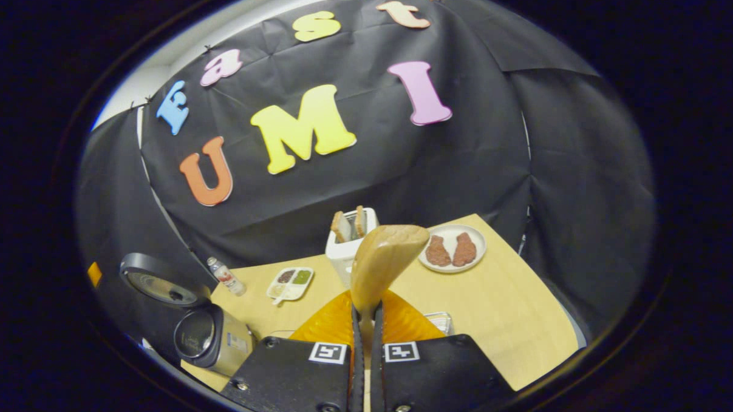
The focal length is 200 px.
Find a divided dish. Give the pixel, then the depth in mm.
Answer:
(289, 282), 555 mm

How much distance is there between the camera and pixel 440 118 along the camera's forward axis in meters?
0.639

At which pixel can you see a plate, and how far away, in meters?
[453,230], 0.567 meters

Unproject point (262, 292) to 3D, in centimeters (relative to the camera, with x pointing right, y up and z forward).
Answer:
(-35.9, -33.7, 54.0)

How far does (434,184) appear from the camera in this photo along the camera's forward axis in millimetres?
749

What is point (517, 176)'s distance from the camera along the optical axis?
0.720 metres

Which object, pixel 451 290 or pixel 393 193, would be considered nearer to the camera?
pixel 451 290

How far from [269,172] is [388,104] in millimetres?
535

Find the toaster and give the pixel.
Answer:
(350, 233)

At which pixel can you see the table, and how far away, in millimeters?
(508, 306), 274 millimeters

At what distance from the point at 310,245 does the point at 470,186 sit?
2.461 feet

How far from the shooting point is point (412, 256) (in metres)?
0.088

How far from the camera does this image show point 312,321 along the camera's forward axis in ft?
0.290

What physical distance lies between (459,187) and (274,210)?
0.773 m

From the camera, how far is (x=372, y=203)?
0.759 metres

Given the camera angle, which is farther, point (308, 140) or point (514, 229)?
point (514, 229)

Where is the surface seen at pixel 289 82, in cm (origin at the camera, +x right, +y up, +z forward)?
(-29.4, 54.9, 56.1)

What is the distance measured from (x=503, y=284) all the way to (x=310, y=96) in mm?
896

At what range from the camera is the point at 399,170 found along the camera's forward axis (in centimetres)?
71.9

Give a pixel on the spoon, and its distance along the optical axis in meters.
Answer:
(384,257), 0.086 meters

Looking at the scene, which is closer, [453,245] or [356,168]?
[453,245]

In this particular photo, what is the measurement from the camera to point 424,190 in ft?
2.488
